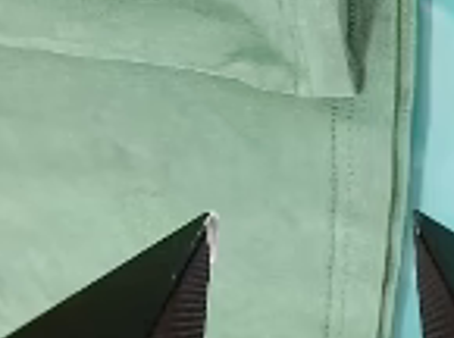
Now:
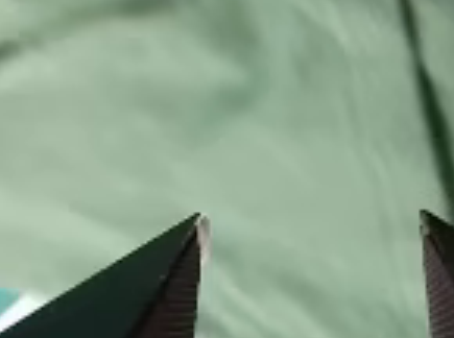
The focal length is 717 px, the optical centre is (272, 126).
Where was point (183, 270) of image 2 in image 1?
on the gripper
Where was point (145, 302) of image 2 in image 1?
on the gripper
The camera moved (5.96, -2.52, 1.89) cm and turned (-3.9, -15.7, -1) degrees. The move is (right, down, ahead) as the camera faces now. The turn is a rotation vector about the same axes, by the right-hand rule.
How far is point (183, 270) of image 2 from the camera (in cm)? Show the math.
In image 1: it moves with the camera, so can't triangulate
Estimated depth ≈ 14.4 cm
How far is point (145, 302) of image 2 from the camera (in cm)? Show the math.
In image 1: it moves with the camera, so can't triangulate
Estimated depth ≈ 12.2 cm
